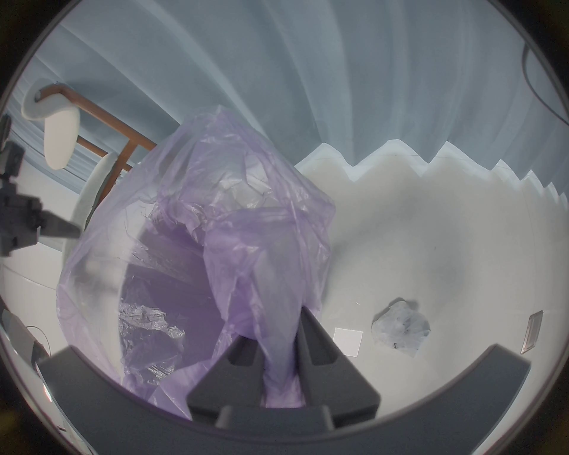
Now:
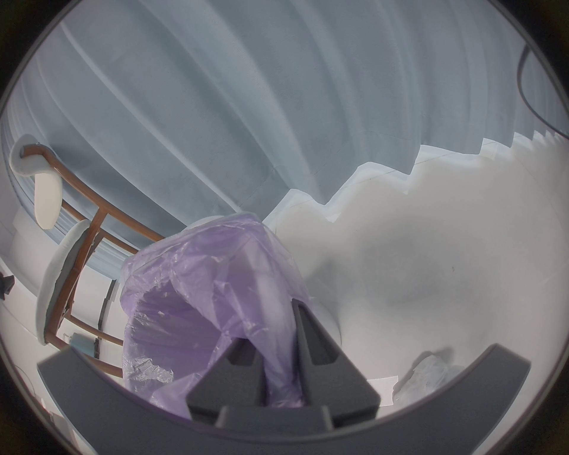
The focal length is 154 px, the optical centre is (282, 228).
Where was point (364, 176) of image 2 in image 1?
[391, 151]
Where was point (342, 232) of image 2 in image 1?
[360, 192]
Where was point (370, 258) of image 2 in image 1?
[377, 219]
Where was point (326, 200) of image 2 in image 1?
[355, 163]
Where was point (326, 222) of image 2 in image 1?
[349, 180]
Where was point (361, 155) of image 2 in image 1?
[394, 132]
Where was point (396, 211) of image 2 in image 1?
[407, 189]
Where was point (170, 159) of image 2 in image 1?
[213, 93]
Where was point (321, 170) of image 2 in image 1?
[359, 138]
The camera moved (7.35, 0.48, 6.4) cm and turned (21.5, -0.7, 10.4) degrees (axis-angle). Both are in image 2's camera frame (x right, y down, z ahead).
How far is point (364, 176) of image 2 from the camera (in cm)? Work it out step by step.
Same point in image 1: (391, 151)
Lens distortion: too large to triangulate
Depth ~ 36.7 cm
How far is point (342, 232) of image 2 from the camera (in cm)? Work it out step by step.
Same point in image 1: (360, 192)
Lens distortion: too large to triangulate
Depth ~ 32.5 cm
